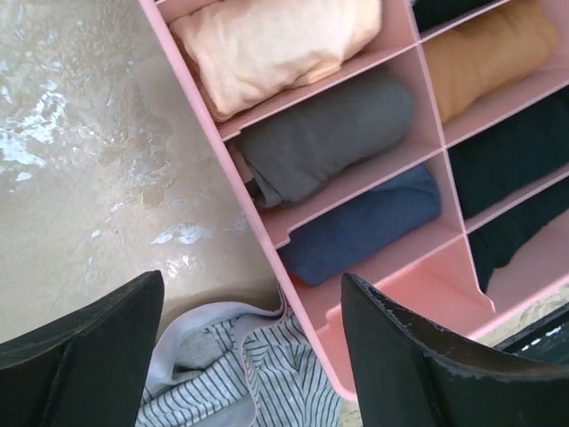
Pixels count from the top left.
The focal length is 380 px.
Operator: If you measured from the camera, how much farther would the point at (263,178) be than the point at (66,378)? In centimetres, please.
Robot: 13.3
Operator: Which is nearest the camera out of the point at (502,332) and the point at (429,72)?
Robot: point at (429,72)
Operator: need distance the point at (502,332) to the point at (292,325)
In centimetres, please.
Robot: 23.9
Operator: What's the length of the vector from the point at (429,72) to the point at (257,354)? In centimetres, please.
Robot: 23.0
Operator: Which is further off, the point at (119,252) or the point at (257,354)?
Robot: point at (257,354)
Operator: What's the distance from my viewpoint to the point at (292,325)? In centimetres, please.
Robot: 29.4
